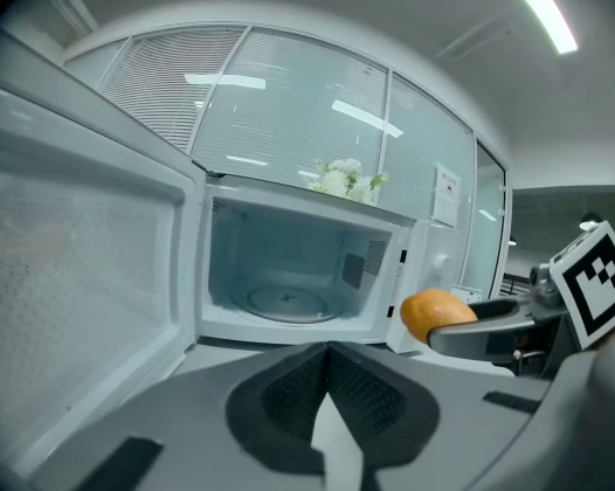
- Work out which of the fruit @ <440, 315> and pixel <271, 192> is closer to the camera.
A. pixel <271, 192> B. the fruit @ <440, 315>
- B. the fruit @ <440, 315>
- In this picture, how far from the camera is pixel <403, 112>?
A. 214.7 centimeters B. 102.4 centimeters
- B. 102.4 centimeters
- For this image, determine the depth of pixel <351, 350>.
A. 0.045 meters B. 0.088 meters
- B. 0.088 meters
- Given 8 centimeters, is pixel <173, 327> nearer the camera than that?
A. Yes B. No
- B. No
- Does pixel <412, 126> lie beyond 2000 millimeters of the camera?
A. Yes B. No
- B. No
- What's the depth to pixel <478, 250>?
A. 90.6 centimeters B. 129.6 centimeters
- B. 129.6 centimeters
